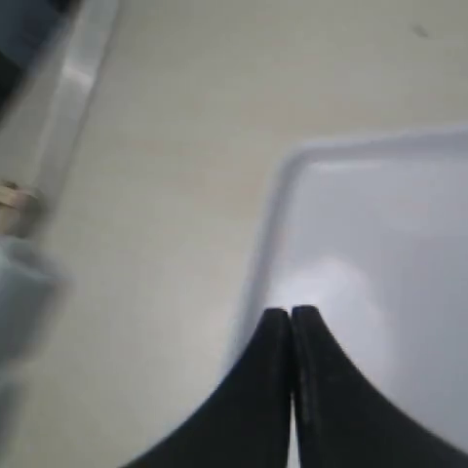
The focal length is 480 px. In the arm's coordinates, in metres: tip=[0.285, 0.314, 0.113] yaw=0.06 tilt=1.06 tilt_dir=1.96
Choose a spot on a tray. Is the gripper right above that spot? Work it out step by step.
Tray: pixel (444, 253)
Where the gripper would land: (438, 446)
Offset right in the picture ~ 0.021 m
Offset up in the picture ~ 0.095 m
Picture right, in the arm's axes = (cos(yaw), sin(yaw)) = (cos(0.06), sin(0.06)) = (0.998, 0.060)
Picture up, in the arm's axes = (-sin(yaw), cos(yaw)) = (-0.060, 0.998)
Move = offset right * picture right + offset up * picture up = 0.021 * (0.998, 0.060) + 0.095 * (-0.060, 0.998) = (0.015, 0.096) m
Target = tip + move = (0.285, 0.314) + (0.015, 0.096) = (0.300, 0.410) m
Distance to move = sqrt(0.015**2 + 0.096**2) = 0.097 m
Lined up (within 0.02 m)? 0.097 >= 0.02, so no
